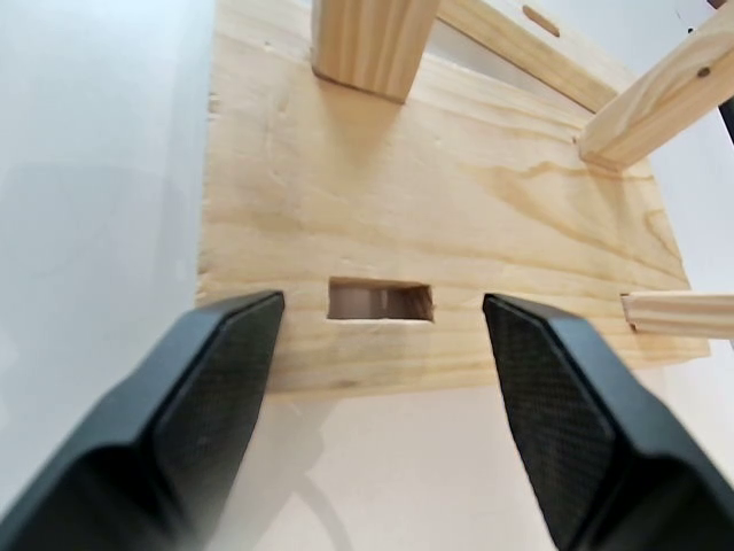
Say which is nearer to the lens: the point at (120,137) or the point at (661,352).
[a] the point at (120,137) [b] the point at (661,352)
Answer: a
Say which is nearer to the lens: the point at (41,333) or the point at (340,464).
[a] the point at (340,464) [b] the point at (41,333)
Answer: b
Say which is nearer to the lens: the point at (119,318) or the point at (552,129).
[a] the point at (119,318) [b] the point at (552,129)
Answer: a
What's the depth of the point at (397,390) in this frame?
[a] 0.11m [b] 0.07m
Answer: a
The point at (119,318) to the point at (552,129), how far?
[a] 0.33m [b] 0.20m [c] 0.07m [d] 0.12m
Answer: b
How long would a straight line from the point at (397,390) to the point at (41,333) be?
[a] 0.29m [b] 0.10m [c] 0.06m [d] 0.17m
Answer: b
